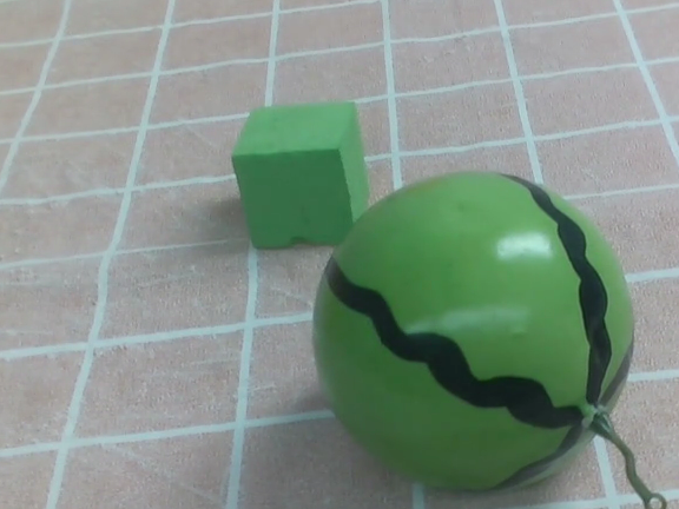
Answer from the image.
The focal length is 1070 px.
Using depth, how far is the toy watermelon at pixel (475, 331) from pixel (136, 150)? (Unit: inches)

8.8 in

In this photo, does pixel (624, 402) lie less than 30 in from the point the shot was taken from? Answer yes or no.

Yes

Tell me the distance from the viewpoint to the toy watermelon at pixel (475, 331). (Unit: inches)

8.8 in

What's the camera's distance to pixel (551, 121)? (Unit: inches)

15.2 in

Which one is closer up, pixel (665, 345) or pixel (546, 435)?

Pixel (546, 435)

Estimate the distance from the camera to pixel (136, 150). (Unit: inches)

16.2 in

Give me the range from the camera to pixel (120, 382). (Unit: inches)

12.5 in

